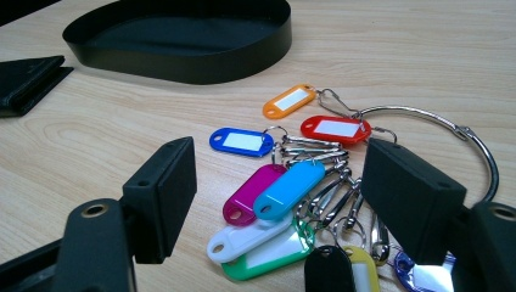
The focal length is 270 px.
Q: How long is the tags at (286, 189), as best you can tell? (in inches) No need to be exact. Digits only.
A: 2
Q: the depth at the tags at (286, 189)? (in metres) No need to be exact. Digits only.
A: 0.14
